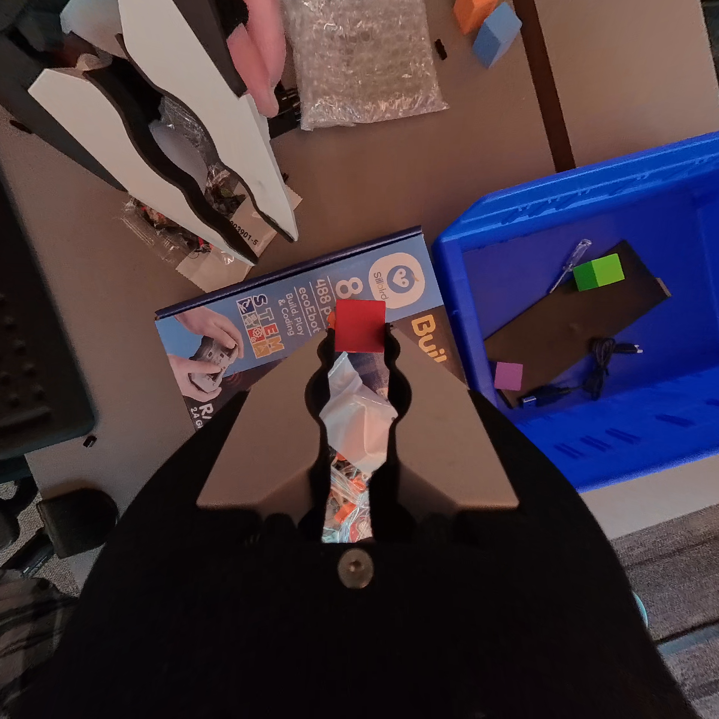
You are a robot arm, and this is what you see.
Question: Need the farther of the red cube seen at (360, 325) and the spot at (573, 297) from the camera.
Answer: spot at (573, 297)

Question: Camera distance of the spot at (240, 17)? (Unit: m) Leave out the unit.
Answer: 0.123

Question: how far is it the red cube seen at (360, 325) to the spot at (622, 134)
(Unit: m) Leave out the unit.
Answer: 0.365

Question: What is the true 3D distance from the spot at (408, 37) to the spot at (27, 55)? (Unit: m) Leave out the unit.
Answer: 0.279

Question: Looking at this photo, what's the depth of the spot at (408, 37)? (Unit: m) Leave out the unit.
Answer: 0.261

